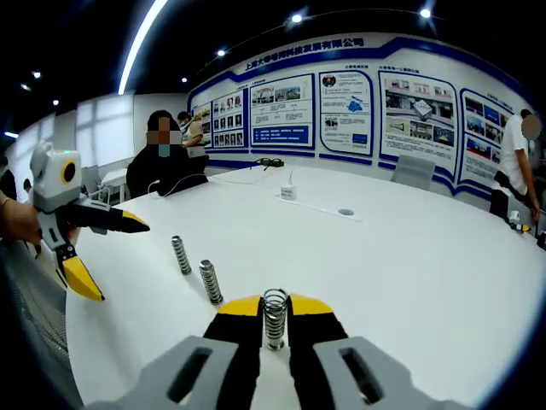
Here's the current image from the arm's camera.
the surface at x=190, y=212 z distance from camera = 0.43 m
depth reading for the surface at x=289, y=119 = 2.29 m
distance from camera to the surface at x=171, y=268 = 0.23 m
depth reading for the surface at x=176, y=261 = 0.25 m
